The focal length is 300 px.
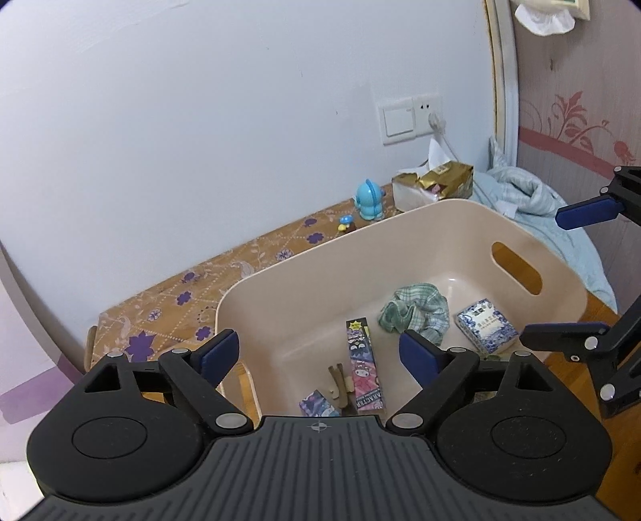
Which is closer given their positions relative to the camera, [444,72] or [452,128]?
[444,72]

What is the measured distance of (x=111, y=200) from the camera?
0.41 m

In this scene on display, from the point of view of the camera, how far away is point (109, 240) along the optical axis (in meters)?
0.44

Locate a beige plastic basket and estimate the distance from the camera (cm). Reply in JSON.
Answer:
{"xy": [321, 261], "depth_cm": 30.2}

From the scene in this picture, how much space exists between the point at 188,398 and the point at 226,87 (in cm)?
47.4

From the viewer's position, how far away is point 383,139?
0.56 metres

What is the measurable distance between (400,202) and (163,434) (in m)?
0.52

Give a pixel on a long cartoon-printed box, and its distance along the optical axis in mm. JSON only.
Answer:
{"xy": [363, 367], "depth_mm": 284}

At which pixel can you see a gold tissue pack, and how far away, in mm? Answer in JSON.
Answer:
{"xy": [433, 186], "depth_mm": 454}

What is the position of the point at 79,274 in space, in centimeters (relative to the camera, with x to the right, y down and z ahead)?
(-46.6, 2.2, 43.9)

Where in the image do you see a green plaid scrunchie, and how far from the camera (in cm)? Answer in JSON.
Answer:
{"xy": [417, 311], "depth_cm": 29.9}

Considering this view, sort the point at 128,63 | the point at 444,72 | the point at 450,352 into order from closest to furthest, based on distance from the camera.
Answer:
the point at 450,352
the point at 128,63
the point at 444,72

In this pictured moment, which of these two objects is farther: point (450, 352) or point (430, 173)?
point (430, 173)

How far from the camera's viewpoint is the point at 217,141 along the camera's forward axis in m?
0.45

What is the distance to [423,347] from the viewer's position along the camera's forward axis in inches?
4.63

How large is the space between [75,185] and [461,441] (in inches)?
22.38

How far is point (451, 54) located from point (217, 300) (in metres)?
0.71

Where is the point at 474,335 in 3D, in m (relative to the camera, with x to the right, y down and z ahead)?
(0.165, 0.077, 0.283)

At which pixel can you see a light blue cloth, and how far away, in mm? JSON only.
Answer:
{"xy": [529, 200], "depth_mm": 513}

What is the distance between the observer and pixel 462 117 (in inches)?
24.03

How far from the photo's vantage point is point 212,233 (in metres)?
0.53

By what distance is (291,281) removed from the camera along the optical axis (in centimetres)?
30.2

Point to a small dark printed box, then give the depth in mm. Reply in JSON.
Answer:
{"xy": [319, 405], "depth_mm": 265}
